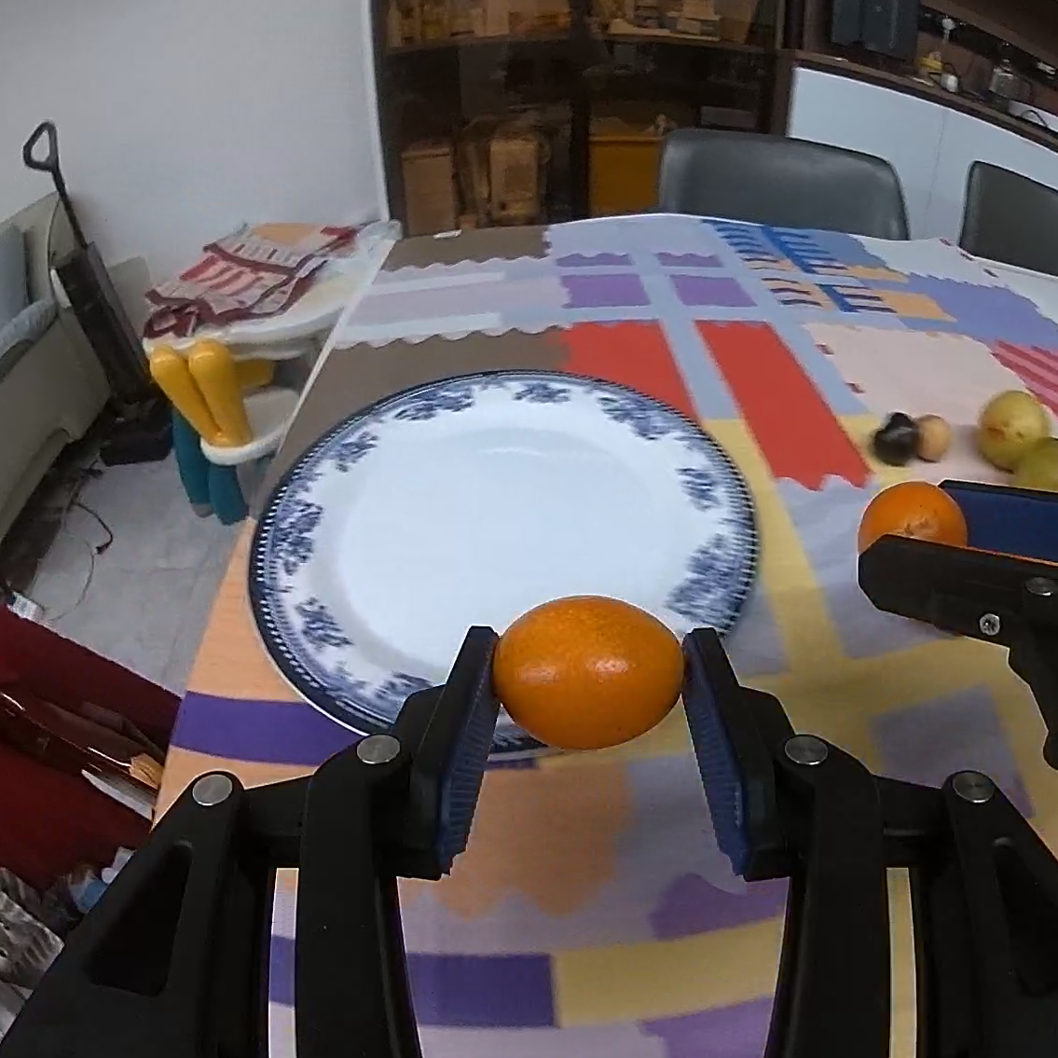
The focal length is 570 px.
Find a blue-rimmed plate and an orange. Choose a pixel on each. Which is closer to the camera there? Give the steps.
Blue-rimmed plate: pixel (465, 501), depth: about 25.8 cm
Orange: pixel (584, 669), depth: about 10.1 cm
Compare the depths: 10.1 < 25.8
Answer: orange
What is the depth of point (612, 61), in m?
0.993
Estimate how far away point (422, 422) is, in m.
0.293
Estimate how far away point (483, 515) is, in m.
0.251
